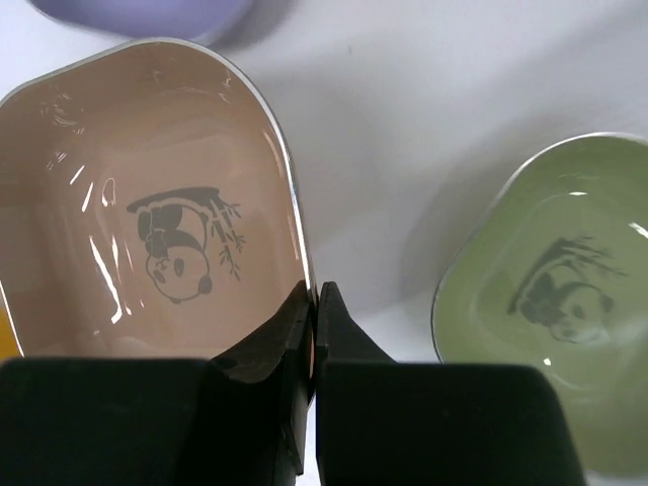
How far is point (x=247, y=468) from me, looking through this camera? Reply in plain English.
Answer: Along the camera's viewing axis, point (x=247, y=468) is 5.0 centimetres out.
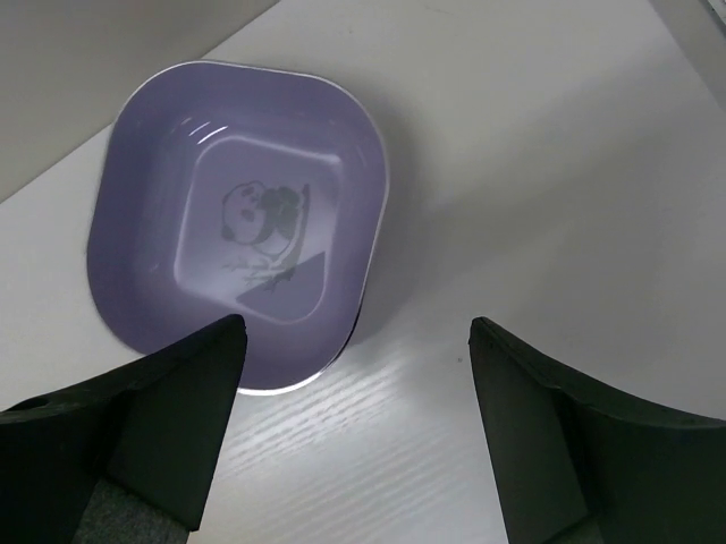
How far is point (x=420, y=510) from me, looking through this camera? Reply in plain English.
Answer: Along the camera's viewing axis, point (x=420, y=510) is 21.4 centimetres out.
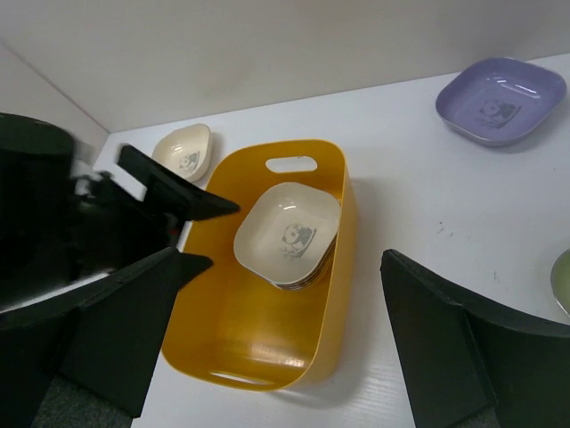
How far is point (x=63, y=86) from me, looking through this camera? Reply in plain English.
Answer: Along the camera's viewing axis, point (x=63, y=86) is 78.9 centimetres out.
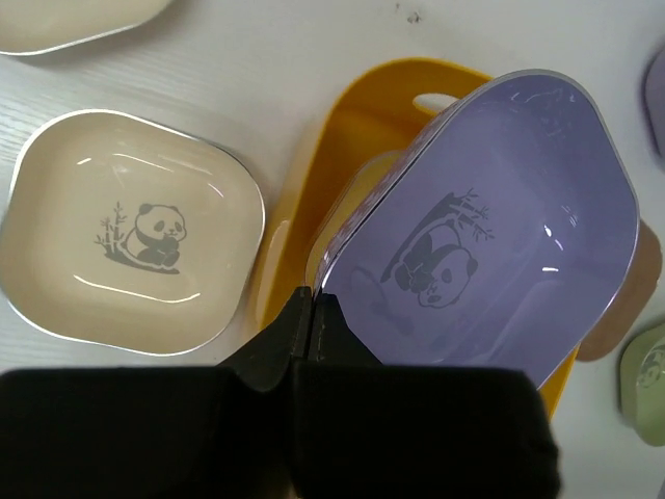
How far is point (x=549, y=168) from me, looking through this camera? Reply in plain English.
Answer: Along the camera's viewing axis, point (x=549, y=168) is 18.0 centimetres out.
